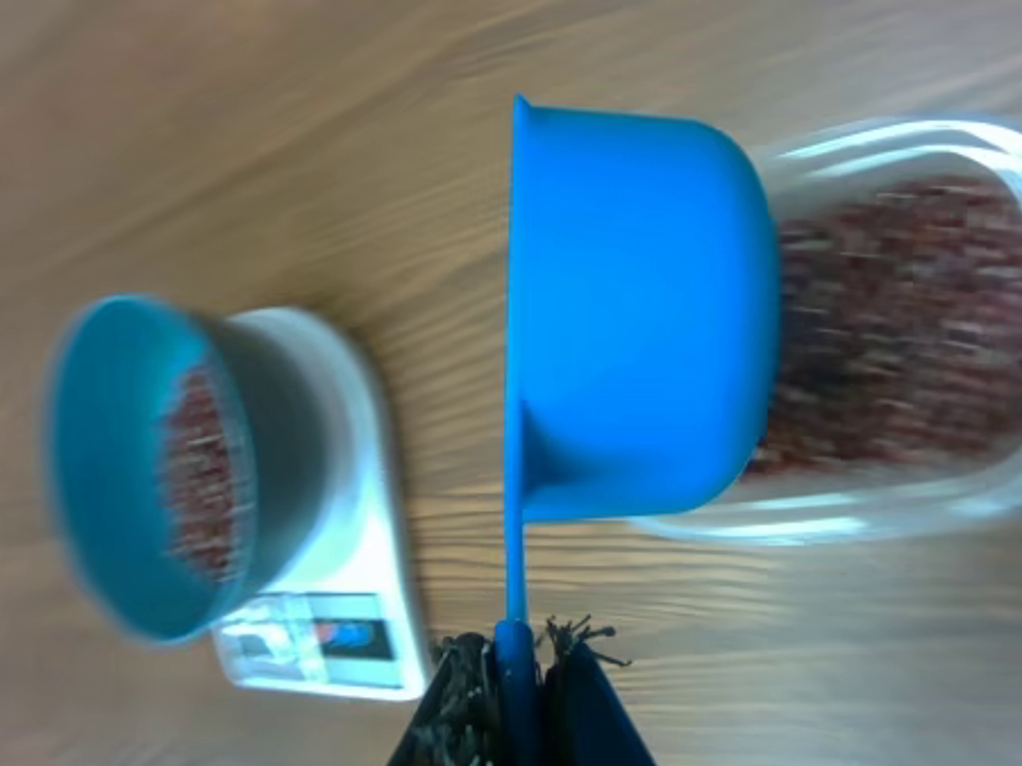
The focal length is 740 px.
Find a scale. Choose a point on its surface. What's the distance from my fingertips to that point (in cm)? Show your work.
Where the fingertips would meet: pixel (541, 676), depth ≈ 9.5 cm
Scale: pixel (325, 635), depth ≈ 41.4 cm
Forward = object depth − fingertip depth = 41.4 − 9.5 = 31.9 cm
Right of the fingertips ≈ -12.2 cm
Down from the fingertips ≈ 9.5 cm
Straight-line distance = √(forward² + right² + down²) = √(31.9² + (-12.2)² + 9.5²) = 35.4 cm
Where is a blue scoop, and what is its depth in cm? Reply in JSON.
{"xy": [643, 235], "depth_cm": 12.3}
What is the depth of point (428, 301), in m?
0.384
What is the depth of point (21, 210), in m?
0.585
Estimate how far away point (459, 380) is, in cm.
37.7
